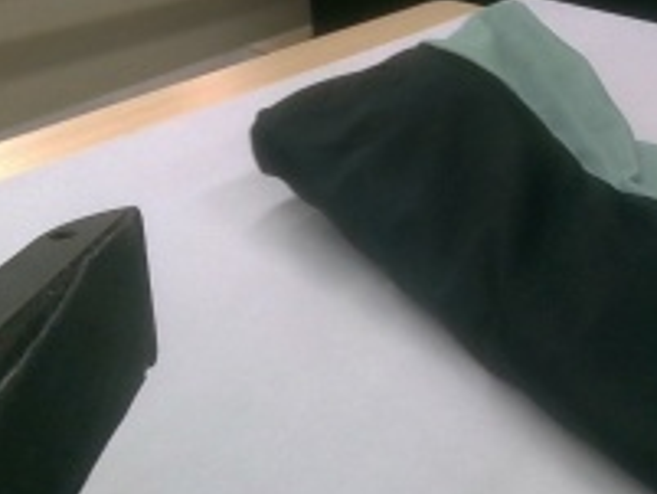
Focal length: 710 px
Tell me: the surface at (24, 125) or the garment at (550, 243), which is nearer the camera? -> The garment at (550, 243) is the nearer one.
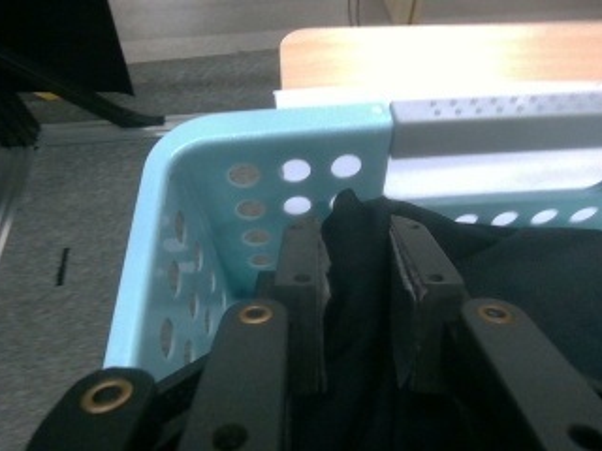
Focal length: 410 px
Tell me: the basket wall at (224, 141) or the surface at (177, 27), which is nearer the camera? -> The basket wall at (224, 141) is the nearer one.
